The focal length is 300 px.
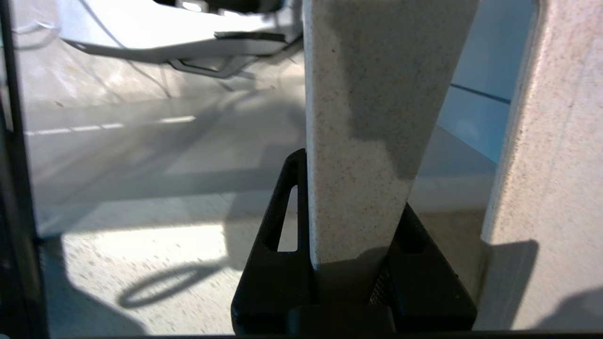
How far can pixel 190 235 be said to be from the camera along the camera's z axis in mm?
173

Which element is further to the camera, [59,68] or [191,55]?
[59,68]

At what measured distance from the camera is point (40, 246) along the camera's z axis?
0.578 ft

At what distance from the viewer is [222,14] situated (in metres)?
0.702

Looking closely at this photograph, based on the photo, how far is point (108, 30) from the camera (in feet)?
2.240

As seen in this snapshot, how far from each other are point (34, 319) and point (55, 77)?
109.9 cm

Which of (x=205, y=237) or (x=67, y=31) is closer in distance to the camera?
(x=205, y=237)

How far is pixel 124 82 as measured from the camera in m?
0.983

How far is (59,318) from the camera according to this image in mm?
196

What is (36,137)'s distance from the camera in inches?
22.04

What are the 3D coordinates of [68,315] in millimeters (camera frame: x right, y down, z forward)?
(-152, 93, 196)

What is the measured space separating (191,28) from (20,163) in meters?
0.625

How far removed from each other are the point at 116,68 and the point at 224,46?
0.485 m

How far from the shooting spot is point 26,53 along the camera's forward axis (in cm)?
93.7

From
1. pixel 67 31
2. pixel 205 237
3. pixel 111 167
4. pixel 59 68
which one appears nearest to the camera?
pixel 205 237

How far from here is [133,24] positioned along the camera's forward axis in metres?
0.680

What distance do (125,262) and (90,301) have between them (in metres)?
0.042

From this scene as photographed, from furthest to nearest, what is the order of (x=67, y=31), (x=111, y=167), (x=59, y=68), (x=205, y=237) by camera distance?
(x=59, y=68), (x=67, y=31), (x=111, y=167), (x=205, y=237)

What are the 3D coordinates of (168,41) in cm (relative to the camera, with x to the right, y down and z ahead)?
(-30.7, -30.3, 69.3)

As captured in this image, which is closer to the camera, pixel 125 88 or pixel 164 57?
pixel 164 57

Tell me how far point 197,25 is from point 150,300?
65.8cm

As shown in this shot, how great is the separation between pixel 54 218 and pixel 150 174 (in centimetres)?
13.2

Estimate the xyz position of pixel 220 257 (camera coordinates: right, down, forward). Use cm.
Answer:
(-4.8, 5.0, 17.9)
